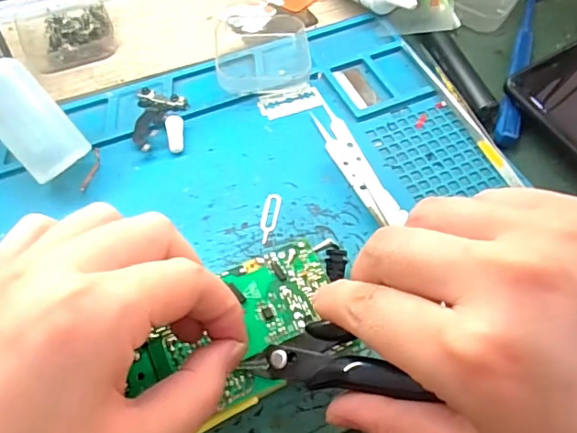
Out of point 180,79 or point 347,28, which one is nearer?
point 180,79

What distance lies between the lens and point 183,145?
0.31 m

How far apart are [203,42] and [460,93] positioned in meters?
0.19

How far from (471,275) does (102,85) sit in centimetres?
29.4

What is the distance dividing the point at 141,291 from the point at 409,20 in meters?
0.31

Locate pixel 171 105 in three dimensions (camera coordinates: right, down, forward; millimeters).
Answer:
(-75, -71, 326)

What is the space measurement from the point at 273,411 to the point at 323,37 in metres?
0.26

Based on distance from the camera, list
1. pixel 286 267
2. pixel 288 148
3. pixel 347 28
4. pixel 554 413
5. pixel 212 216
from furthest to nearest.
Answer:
pixel 347 28 > pixel 288 148 > pixel 212 216 > pixel 286 267 > pixel 554 413

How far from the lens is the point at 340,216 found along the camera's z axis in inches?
11.54

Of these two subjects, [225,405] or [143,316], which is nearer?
[143,316]

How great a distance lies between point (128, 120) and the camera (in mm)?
321

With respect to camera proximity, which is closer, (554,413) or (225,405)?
(554,413)

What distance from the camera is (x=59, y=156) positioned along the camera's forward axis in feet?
0.93

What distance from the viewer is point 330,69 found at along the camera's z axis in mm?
354

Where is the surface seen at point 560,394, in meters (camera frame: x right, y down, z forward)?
(0.066, 0.043, 0.123)

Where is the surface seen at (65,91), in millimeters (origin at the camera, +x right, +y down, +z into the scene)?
(-150, -84, 343)

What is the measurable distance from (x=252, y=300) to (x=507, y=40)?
287mm

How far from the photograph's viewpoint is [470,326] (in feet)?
0.43

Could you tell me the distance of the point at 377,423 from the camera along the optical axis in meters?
0.18

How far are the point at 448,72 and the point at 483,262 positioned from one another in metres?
0.24

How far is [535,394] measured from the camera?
124 millimetres

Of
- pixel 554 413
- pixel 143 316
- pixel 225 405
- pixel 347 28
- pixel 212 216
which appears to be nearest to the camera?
pixel 554 413

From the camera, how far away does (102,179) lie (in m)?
0.30
